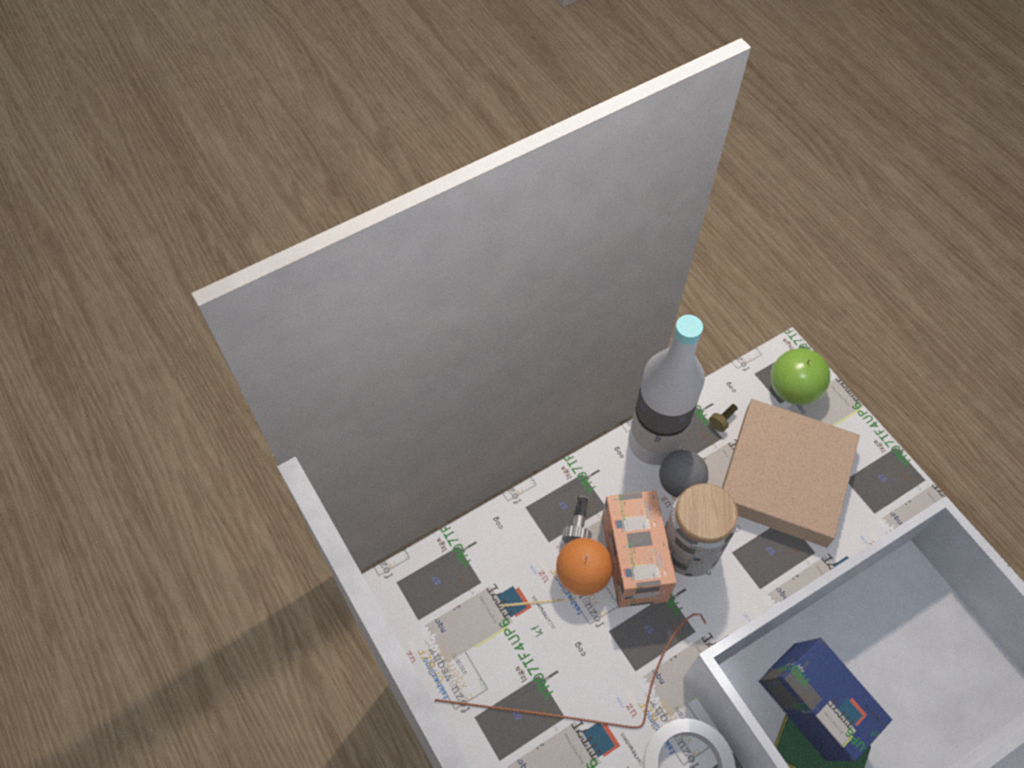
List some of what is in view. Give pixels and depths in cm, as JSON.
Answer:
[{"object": "box", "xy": [790, 472], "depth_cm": 129.7}]

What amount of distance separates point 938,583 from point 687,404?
421mm

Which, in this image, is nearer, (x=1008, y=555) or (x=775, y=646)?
(x=775, y=646)

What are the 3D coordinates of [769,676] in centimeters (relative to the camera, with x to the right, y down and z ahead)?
(30.1, 34.2, 111.7)

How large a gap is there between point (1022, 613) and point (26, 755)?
166.5 cm

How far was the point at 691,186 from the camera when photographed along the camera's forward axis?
145.1 centimetres

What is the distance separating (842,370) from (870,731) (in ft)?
3.968

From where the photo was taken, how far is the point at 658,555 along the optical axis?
1.194m

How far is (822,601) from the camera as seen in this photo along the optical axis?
4.082ft

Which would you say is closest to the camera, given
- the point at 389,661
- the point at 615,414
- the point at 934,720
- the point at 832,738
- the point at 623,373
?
the point at 389,661

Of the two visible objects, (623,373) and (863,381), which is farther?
(863,381)

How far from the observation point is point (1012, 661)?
120.7cm

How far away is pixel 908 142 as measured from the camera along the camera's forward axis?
8.166ft

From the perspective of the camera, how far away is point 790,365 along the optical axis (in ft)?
4.398

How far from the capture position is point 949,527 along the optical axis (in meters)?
1.196

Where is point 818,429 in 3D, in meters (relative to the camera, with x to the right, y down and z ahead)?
(0.426, 0.063, 1.329)

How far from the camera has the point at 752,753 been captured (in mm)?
1090

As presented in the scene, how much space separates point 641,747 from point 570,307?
26.88 inches
